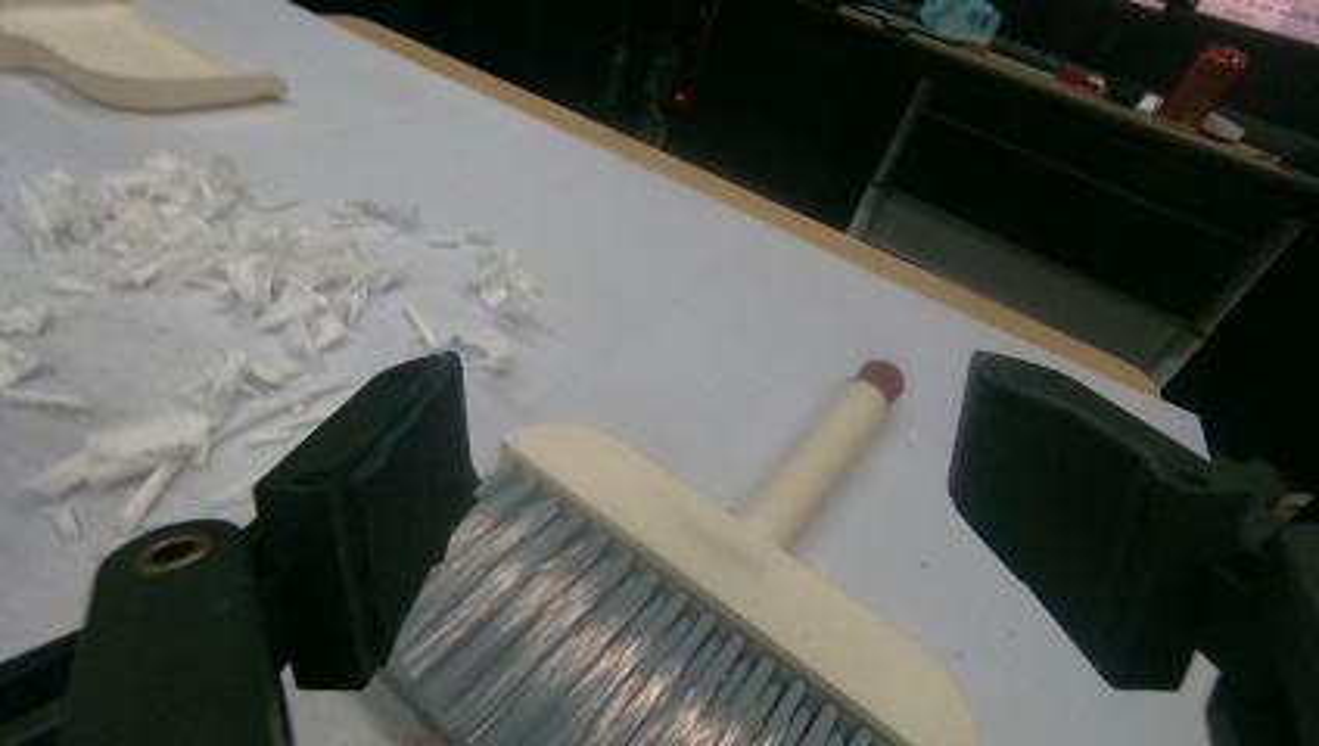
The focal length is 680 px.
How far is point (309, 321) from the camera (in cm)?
26.9
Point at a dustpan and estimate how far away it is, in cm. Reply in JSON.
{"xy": [88, 41], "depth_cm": 42.2}
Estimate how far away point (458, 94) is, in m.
0.524
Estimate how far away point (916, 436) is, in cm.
31.7
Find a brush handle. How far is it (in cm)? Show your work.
Position in the image: (797, 486)
Opposite edges: (807, 434), (847, 468)
Span in pixels = √((847 − 807)² + (468 − 434)²) = 52 px
True span ≈ 2.2 cm
Distance from the camera = focal length × true span / span in pixels = 680 × 2.2 / 52 = 28.8 cm
